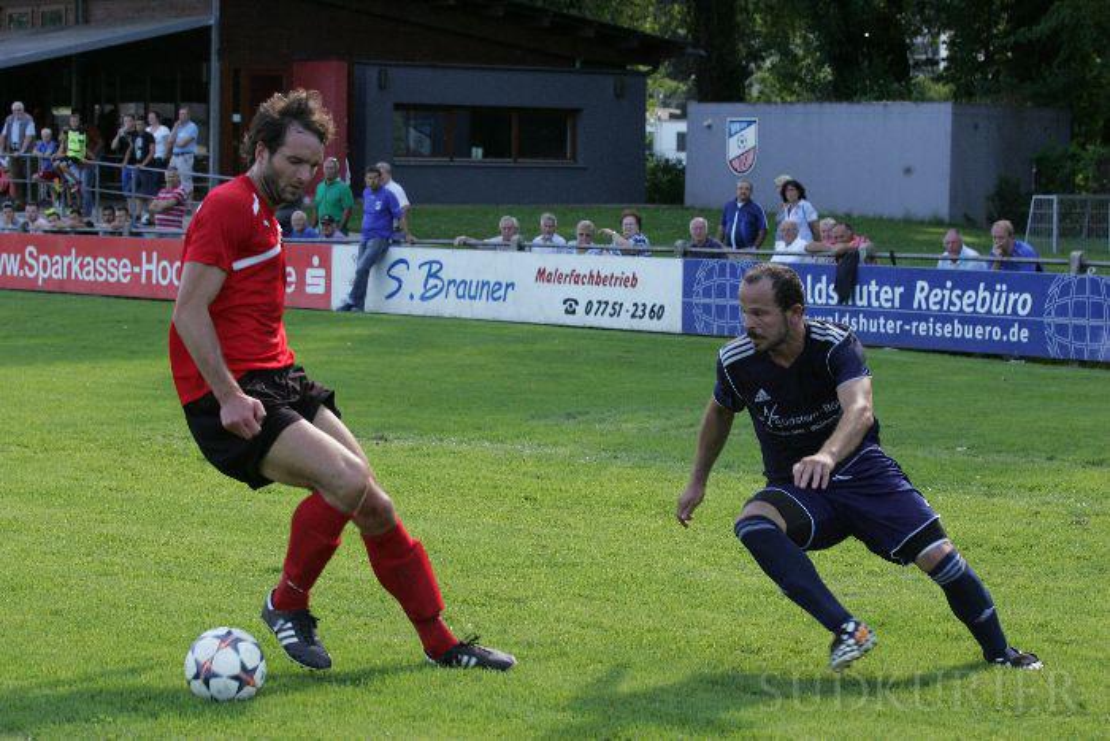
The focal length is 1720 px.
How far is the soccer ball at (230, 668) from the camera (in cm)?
584.8
